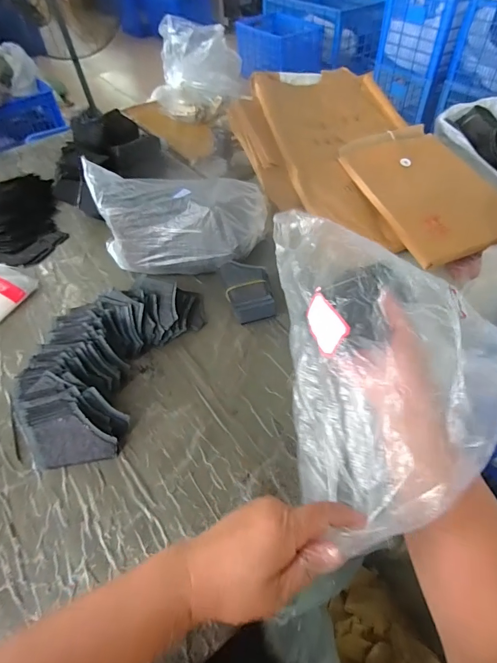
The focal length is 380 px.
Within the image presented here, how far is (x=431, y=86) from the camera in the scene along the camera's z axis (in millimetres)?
2054

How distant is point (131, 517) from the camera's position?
1.555 ft

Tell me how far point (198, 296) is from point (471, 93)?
2253mm

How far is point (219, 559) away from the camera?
0.922 ft

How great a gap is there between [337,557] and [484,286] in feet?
1.823

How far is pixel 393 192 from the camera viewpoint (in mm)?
758

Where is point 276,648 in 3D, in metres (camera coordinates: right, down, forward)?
(0.033, 0.362, 0.453)

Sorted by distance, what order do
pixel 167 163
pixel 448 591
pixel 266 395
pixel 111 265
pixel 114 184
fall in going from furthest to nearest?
pixel 167 163 > pixel 111 265 > pixel 114 184 > pixel 266 395 > pixel 448 591

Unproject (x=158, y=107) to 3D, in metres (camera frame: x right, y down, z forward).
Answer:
(-0.260, -0.650, 1.055)

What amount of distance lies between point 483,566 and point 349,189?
0.683 m

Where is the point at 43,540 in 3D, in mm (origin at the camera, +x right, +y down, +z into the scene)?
(-242, 246, 468)

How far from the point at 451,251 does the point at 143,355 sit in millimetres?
582

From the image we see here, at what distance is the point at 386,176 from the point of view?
2.571 ft

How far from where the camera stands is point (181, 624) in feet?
0.906

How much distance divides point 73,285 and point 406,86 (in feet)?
8.120

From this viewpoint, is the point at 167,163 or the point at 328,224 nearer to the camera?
the point at 328,224

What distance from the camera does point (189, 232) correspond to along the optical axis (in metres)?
0.639

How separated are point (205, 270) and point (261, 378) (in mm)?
246

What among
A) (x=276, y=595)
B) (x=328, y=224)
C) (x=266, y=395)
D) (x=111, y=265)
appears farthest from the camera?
(x=111, y=265)

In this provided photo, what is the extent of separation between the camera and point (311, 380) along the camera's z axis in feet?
1.211

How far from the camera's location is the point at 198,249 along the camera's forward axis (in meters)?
0.660

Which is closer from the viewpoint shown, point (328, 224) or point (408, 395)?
point (408, 395)

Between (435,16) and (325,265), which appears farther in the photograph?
(435,16)
